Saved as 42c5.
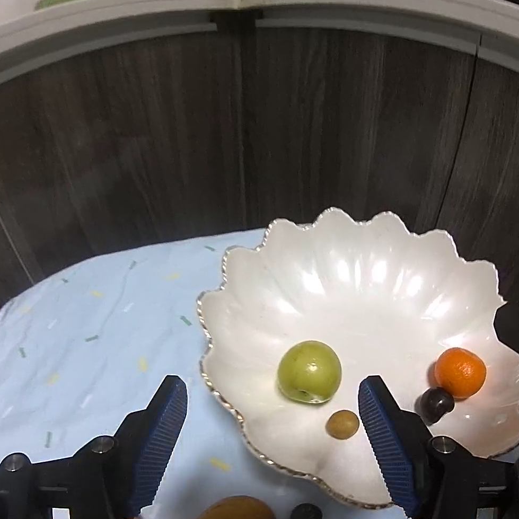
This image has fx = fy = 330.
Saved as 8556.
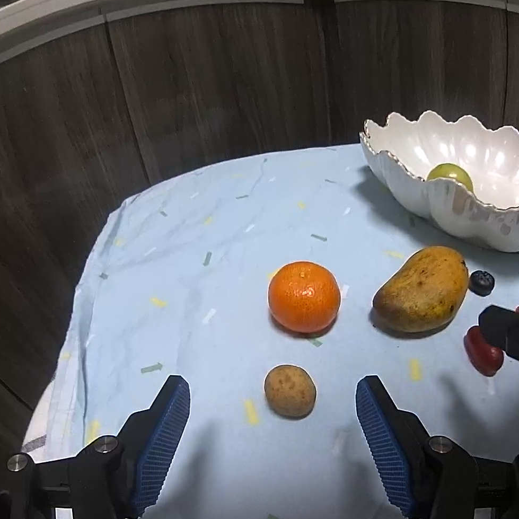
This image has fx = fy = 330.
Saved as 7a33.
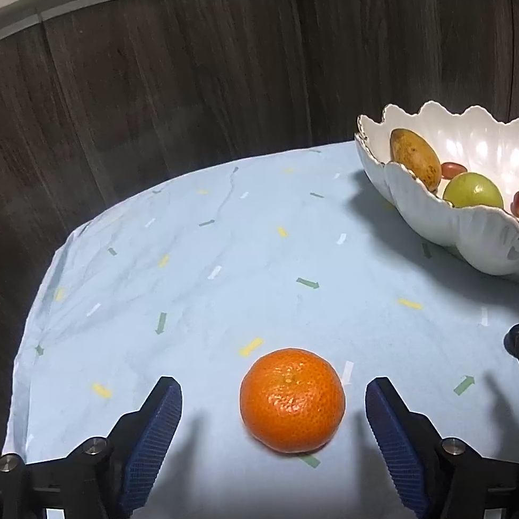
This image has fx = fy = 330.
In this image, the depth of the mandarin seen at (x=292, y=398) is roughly 120 mm.
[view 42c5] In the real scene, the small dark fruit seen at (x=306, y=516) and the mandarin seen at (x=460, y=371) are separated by 159 mm, point to point.
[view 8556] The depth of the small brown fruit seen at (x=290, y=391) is 152 mm.
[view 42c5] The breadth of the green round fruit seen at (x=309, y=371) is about 47 mm.
